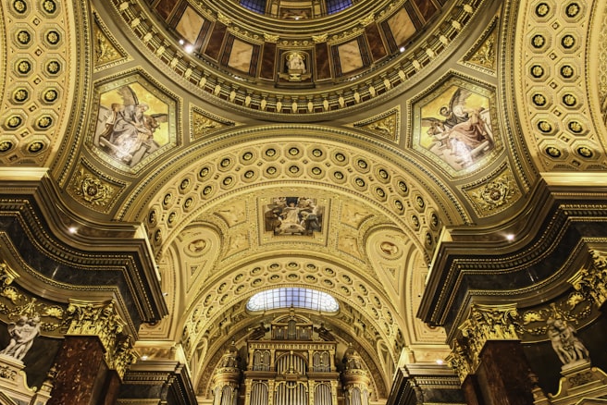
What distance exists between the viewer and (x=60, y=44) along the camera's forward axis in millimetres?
12128

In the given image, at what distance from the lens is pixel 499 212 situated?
12672 millimetres

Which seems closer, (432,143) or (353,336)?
(432,143)

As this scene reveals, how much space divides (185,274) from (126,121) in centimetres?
684

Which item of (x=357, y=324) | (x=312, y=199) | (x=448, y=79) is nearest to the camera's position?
(x=448, y=79)

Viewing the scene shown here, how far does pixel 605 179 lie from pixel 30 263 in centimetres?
1331

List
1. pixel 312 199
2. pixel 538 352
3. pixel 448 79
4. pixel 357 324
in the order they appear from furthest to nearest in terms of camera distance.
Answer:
pixel 357 324, pixel 312 199, pixel 448 79, pixel 538 352

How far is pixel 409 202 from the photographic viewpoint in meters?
14.6

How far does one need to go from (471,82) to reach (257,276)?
11903 millimetres

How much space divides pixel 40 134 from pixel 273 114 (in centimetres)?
667

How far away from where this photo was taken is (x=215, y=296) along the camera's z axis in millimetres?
19859

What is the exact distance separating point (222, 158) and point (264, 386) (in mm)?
10409

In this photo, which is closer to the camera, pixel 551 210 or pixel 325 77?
pixel 551 210

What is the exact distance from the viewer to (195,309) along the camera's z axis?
18798 millimetres

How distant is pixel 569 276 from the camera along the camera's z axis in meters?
10.3

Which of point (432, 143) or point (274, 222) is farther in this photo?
point (274, 222)

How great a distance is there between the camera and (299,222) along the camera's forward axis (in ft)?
61.1

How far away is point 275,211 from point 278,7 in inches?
297

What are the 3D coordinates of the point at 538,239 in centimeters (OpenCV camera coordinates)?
(530, 83, 1110)

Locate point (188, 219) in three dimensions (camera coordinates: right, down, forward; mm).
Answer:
(-3804, 544, 15499)

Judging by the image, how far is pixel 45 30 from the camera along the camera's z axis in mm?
11930

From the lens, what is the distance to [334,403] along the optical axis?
63.5 feet

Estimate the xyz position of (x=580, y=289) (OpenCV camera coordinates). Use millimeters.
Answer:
(5576, 1748, 9955)
